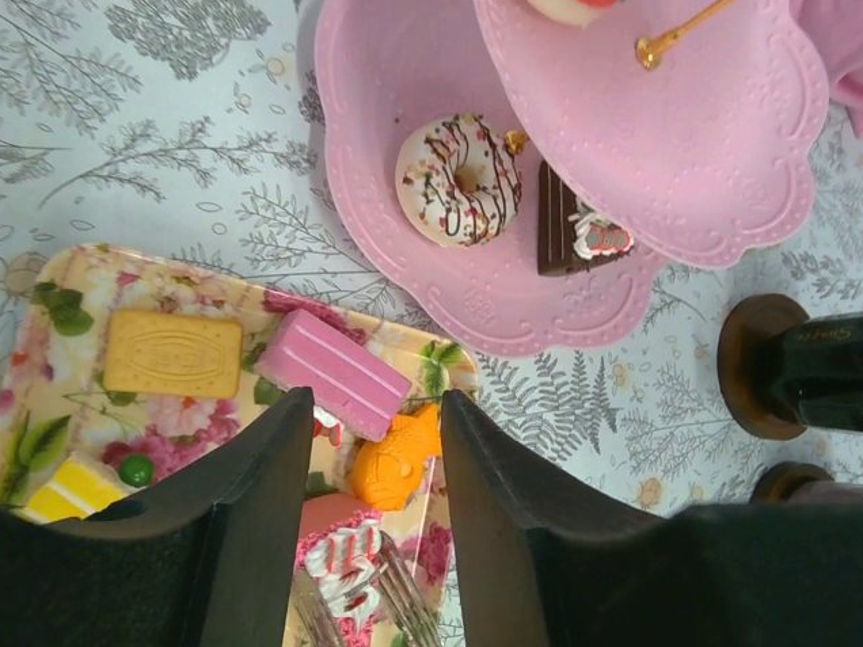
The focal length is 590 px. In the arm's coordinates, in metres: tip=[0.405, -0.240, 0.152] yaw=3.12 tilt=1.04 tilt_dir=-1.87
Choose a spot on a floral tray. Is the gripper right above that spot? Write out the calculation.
Floral tray: pixel (54, 403)
Spot straight below the gripper: (253, 395)
Error right in the picture ≈ -0.084 m
Error up in the picture ≈ -0.004 m
Picture right, in the arm's axes = (cos(yaw), sin(yaw)) = (cos(3.12), sin(3.12)) = (-1.000, 0.022)
Picture up, in the arm's axes = (-sin(yaw), cos(yaw)) = (-0.022, -1.000)
Move = error right × picture right + error up × picture up = -0.084 × (-1.000, 0.022) + (-0.004) × (-0.022, -1.000) = (0.084, 0.002) m
Target = tip + move = (0.405, -0.240) + (0.084, 0.002) = (0.489, -0.238) m
Length of the move = √(0.084² + 0.002²) = 0.084 m
Lined up (within 0.02 m)? 0.084 ≥ 0.02, so no
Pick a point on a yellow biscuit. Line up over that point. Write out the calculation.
Yellow biscuit: pixel (174, 354)
Spot straight below the gripper: (253, 395)
Error right in the picture ≈ -0.038 m
Error up in the picture ≈ 0.018 m
Picture right, in the arm's axes = (cos(yaw), sin(yaw)) = (cos(3.12), sin(3.12)) = (-1.000, 0.022)
Picture up, in the arm's axes = (-sin(yaw), cos(yaw)) = (-0.022, -1.000)
Move = error right × picture right + error up × picture up = -0.038 × (-1.000, 0.022) + 0.018 × (-0.022, -1.000) = (0.038, -0.019) m
Target = tip + move = (0.405, -0.240) + (0.038, -0.019) = (0.443, -0.259) m
Length of the move = √(0.038² + (-0.019)²) = 0.042 m
Already lined up (within 0.02 m)? 0.042 ≥ 0.02, so no
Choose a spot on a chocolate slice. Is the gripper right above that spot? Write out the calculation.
Chocolate slice: pixel (573, 225)
Spot straight below the gripper: (253, 395)
Error right in the picture ≈ 0.167 m
Error up in the picture ≈ 0.095 m
Picture right, in the arm's axes = (cos(yaw), sin(yaw)) = (cos(3.12), sin(3.12)) = (-1.000, 0.022)
Picture up, in the arm's axes = (-sin(yaw), cos(yaw)) = (-0.022, -1.000)
Move = error right × picture right + error up × picture up = 0.167 × (-1.000, 0.022) + 0.095 × (-0.022, -1.000) = (-0.169, -0.091) m
Target = tip + move = (0.405, -0.240) + (-0.169, -0.091) = (0.236, -0.331) m
Length of the move = √((-0.169)² + (-0.091)²) = 0.192 m
Lined up (within 0.02 m)? 0.192 ≥ 0.02, so no
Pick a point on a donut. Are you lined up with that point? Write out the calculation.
Donut: pixel (457, 178)
Spot straight below the gripper: (253, 395)
Error right in the picture ≈ 0.096 m
Error up in the picture ≈ 0.113 m
Picture right, in the arm's axes = (cos(yaw), sin(yaw)) = (cos(3.12), sin(3.12)) = (-1.000, 0.022)
Picture up, in the arm's axes = (-sin(yaw), cos(yaw)) = (-0.022, -1.000)
Move = error right × picture right + error up × picture up = 0.096 × (-1.000, 0.022) + 0.113 × (-0.022, -1.000) = (-0.098, -0.111) m
Target = tip + move = (0.405, -0.240) + (-0.098, -0.111) = (0.307, -0.351) m
Length of the move = √((-0.098)² + (-0.111)²) = 0.148 m
Lined up (within 0.02 m)? 0.148 ≥ 0.02, so no
